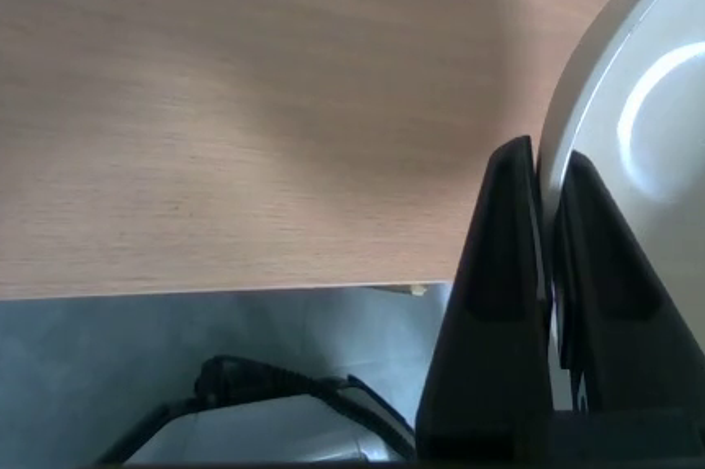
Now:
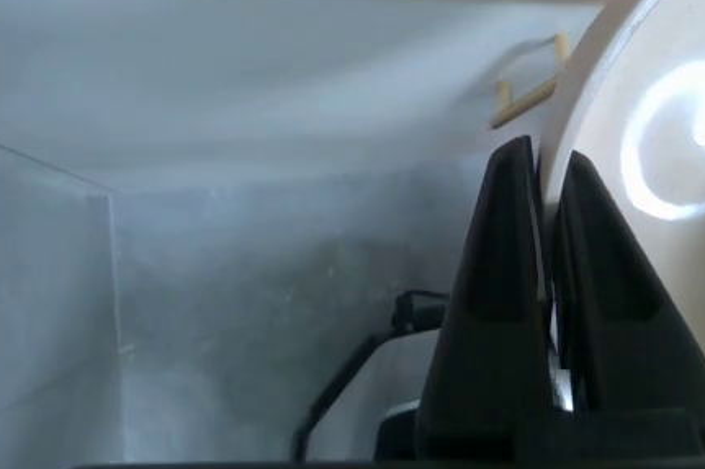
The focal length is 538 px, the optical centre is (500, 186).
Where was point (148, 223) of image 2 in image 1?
out of view
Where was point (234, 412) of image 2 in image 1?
out of view
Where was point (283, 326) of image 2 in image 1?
[45, 389]
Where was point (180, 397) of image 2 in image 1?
out of view
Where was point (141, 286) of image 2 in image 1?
out of view
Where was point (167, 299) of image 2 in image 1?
out of view
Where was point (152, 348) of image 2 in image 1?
out of view
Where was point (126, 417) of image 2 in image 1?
out of view
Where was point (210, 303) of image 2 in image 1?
out of view
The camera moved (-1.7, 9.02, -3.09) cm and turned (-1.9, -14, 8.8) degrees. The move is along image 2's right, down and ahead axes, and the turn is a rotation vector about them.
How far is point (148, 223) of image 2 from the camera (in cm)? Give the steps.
Match in image 1: out of view, so can't triangulate
Depth by eye ≈ 77.4 cm
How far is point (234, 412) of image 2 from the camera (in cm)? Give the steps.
Match in image 1: out of view, so can't triangulate
Depth by eye ≈ 81.0 cm
